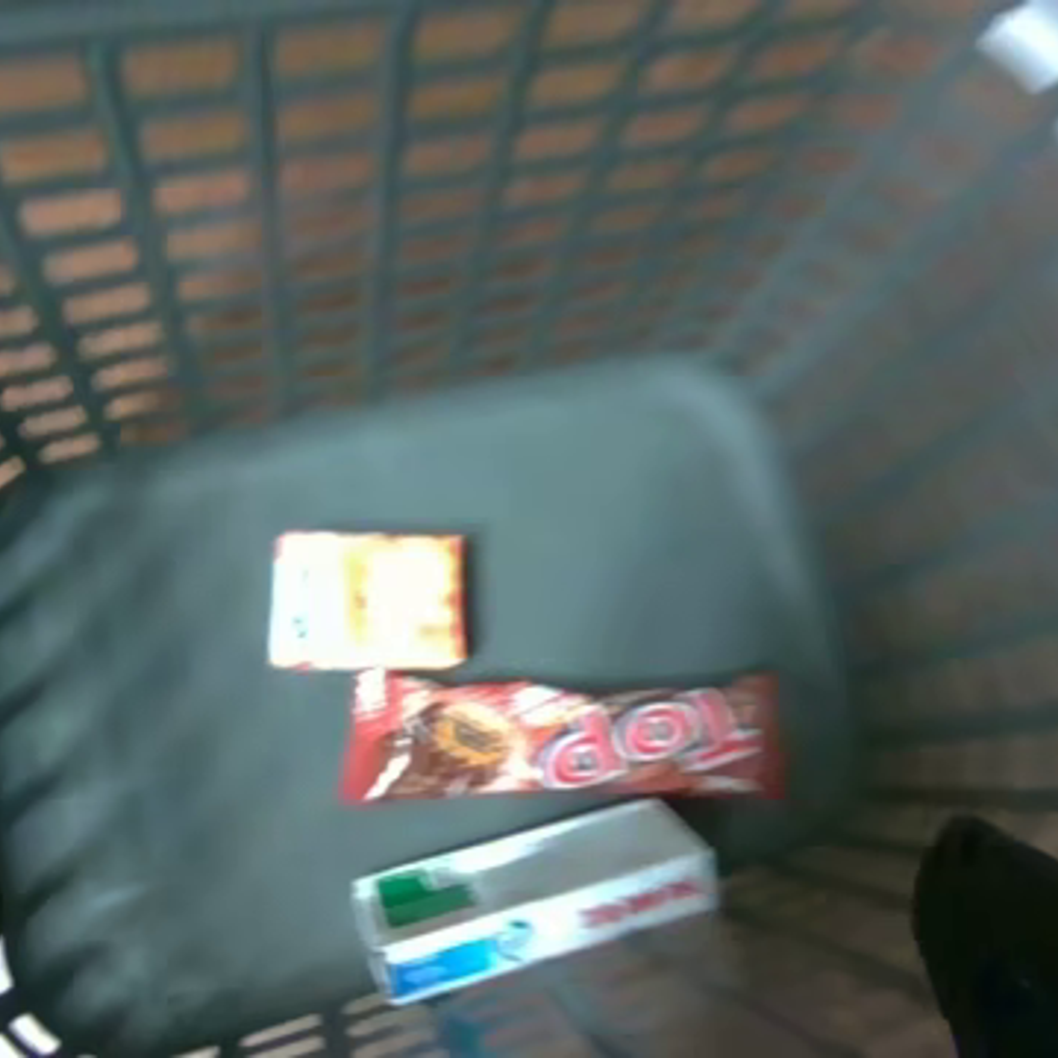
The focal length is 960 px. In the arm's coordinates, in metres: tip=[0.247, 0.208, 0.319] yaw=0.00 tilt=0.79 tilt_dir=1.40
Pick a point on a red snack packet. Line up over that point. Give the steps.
Red snack packet: pixel (471, 739)
Spot straight below the gripper: (322, 847)
Error right in the picture: about 0.056 m
Error up in the picture: about 0.042 m
Picture right, in the arm's axes = (cos(yaw), sin(yaw)) = (cos(0.00), sin(0.00)) = (1.000, 0.000)
Picture up, in the arm's axes = (-sin(yaw), cos(yaw)) = (0.000, 1.000)
Move = error right * picture right + error up * picture up = 0.056 * (1.000, 0.000) + 0.042 * (0.000, 1.000) = (0.056, 0.042) m
Goal = tip + move = (0.247, 0.208) + (0.056, 0.042) = (0.303, 0.250) m
Length of the move = sqrt(0.056^2 + 0.042^2) = 0.070 m
Lined up before the move (within 0.02 m)? 0.070 >= 0.02, so no
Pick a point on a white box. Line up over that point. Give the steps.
White box: pixel (603, 877)
Spot straight below the gripper: (322, 847)
Error right in the picture: about 0.099 m
Error up in the picture: about -0.009 m
Picture right, in the arm's axes = (cos(yaw), sin(yaw)) = (cos(0.00), sin(0.00)) = (1.000, 0.000)
Picture up, in the arm's axes = (-sin(yaw), cos(yaw)) = (0.000, 1.000)
Move = error right * picture right + error up * picture up = 0.099 * (1.000, 0.000) + (-0.009) * (0.000, 1.000) = (0.099, -0.009) m
Goal = tip + move = (0.247, 0.208) + (0.099, -0.009) = (0.346, 0.199) m
Length of the move = sqrt(0.099^2 + (-0.009)^2) = 0.099 m
Lined up before the move (within 0.02 m)? 0.099 >= 0.02, so no
